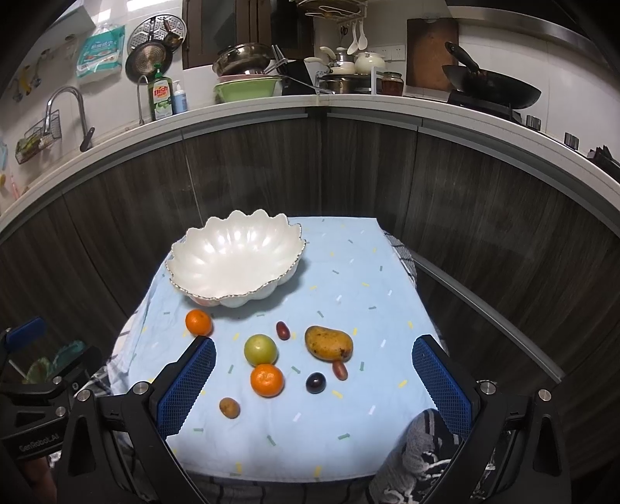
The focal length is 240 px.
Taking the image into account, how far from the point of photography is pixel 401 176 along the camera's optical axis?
0.535 meters

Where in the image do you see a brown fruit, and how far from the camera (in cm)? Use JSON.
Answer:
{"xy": [229, 407], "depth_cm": 25.4}

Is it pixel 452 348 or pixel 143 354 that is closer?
pixel 143 354

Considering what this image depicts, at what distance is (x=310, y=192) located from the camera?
2.781 ft

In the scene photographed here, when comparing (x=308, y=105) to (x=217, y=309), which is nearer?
(x=217, y=309)

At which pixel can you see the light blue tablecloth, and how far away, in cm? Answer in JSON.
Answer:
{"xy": [349, 279], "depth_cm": 46.2}

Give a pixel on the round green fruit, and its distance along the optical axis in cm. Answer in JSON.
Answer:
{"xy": [260, 350], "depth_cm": 30.5}

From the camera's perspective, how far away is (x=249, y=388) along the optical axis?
0.293 metres

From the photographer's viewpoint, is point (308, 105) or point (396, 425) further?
point (308, 105)

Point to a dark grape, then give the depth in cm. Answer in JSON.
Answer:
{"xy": [315, 383], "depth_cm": 28.4}

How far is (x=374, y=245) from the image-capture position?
21.27 inches

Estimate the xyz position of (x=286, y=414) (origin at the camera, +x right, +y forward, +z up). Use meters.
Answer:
(-0.035, 0.265, -0.190)

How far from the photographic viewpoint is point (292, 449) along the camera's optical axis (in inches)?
8.95

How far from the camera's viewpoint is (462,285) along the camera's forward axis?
0.496 m

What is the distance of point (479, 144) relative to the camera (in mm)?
328

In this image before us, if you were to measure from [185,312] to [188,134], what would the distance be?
18.23 inches

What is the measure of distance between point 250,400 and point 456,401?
287mm

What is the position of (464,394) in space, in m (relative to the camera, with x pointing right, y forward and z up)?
(0.051, 0.061, -0.043)

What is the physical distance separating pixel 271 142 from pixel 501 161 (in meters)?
0.621

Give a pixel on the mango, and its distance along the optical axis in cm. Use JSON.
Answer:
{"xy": [328, 343], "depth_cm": 31.6}

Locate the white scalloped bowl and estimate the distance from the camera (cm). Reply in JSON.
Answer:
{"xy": [198, 268], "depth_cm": 47.8}

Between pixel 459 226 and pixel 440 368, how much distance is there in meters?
0.479

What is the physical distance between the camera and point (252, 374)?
0.284 meters
